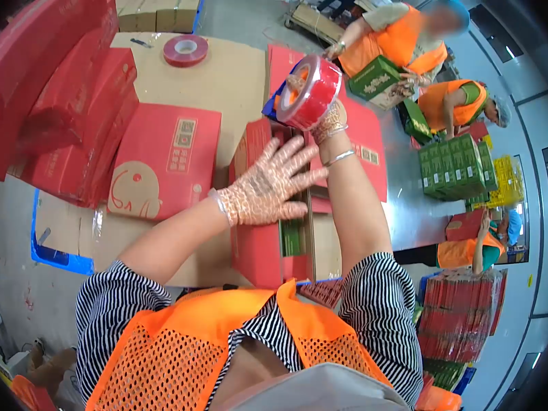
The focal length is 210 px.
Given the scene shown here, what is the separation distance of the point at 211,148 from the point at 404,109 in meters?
1.255

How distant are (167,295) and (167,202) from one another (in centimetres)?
26.6

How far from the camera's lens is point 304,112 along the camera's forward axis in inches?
10.53

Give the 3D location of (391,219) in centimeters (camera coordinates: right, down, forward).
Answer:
(56.1, 7.0, 88.9)

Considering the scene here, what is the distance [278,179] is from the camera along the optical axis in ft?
1.053

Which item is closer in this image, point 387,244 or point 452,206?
point 387,244

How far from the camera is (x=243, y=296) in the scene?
11.03 inches

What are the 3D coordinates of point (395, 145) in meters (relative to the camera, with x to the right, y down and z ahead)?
(0.767, -0.372, 1.126)

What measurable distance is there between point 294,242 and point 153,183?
0.357m

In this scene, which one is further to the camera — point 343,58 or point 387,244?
point 343,58

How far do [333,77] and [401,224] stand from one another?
927 mm

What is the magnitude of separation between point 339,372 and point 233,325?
7.75 inches

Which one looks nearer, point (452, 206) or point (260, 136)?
point (260, 136)

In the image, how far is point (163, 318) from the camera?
7.97 inches

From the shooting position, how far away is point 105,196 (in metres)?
0.409

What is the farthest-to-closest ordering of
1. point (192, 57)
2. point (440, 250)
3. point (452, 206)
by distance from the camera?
point (452, 206), point (440, 250), point (192, 57)

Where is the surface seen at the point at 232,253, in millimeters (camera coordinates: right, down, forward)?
(-121, 142, 596)

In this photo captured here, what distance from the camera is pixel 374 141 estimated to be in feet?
2.170

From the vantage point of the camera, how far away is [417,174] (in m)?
1.167

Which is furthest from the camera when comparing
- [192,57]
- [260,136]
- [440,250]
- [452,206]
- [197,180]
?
[452,206]

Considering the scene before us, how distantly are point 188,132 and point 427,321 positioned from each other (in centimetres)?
322.1

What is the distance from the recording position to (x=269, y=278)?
34.0 centimetres

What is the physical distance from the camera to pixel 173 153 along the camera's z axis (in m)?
0.475
